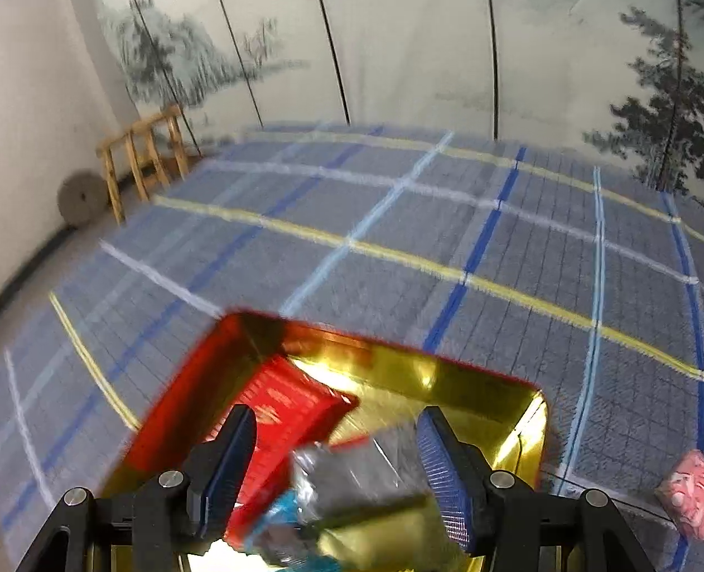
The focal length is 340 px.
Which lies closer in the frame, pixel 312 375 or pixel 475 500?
pixel 475 500

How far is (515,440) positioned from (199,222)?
37.7 centimetres

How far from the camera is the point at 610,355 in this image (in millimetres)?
176

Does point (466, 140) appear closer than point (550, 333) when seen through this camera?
No

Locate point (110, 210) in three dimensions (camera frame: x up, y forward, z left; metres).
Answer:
(0.704, 2.340, 2.020)

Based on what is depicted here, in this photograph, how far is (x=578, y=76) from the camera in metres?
0.59

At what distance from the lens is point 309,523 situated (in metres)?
0.12

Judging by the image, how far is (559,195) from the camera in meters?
0.31

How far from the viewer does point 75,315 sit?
0.30 meters

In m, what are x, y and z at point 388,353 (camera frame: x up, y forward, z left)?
(-0.031, 0.156, -0.017)

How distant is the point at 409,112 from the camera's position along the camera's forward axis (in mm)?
956

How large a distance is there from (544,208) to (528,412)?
234 mm

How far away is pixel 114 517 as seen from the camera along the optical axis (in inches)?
2.05

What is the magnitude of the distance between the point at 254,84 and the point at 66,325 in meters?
1.25

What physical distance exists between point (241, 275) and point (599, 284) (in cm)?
29.5

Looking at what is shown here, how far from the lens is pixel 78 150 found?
6.599 ft

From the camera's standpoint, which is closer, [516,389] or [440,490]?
[440,490]

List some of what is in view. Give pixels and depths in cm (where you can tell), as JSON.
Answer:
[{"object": "grey packet", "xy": [355, 480], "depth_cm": 13.0}, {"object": "pink packet", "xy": [689, 493]}]
